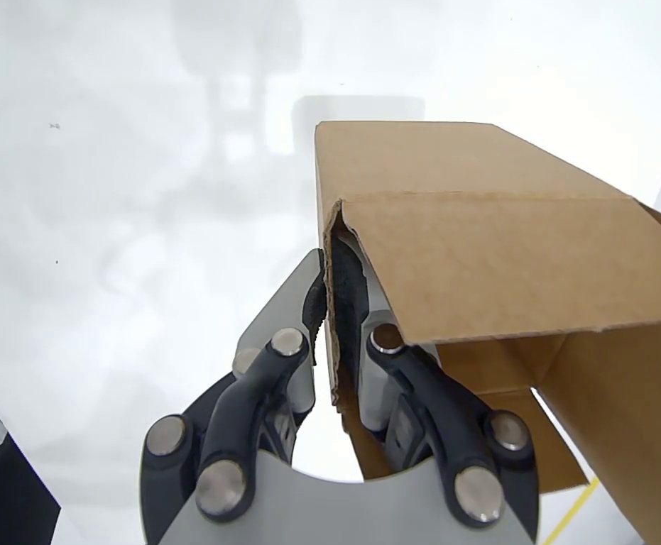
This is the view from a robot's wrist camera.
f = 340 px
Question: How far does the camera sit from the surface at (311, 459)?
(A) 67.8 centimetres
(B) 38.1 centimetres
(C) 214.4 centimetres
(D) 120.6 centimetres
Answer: (B)

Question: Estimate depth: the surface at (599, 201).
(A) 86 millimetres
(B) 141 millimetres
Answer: (A)

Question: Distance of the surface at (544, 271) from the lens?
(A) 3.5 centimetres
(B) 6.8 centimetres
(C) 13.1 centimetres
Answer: (B)

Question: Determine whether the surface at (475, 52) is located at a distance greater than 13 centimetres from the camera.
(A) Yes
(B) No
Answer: (A)

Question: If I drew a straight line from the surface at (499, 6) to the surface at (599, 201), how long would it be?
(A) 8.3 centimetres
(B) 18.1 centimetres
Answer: (B)

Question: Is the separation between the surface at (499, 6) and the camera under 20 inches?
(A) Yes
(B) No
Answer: (A)

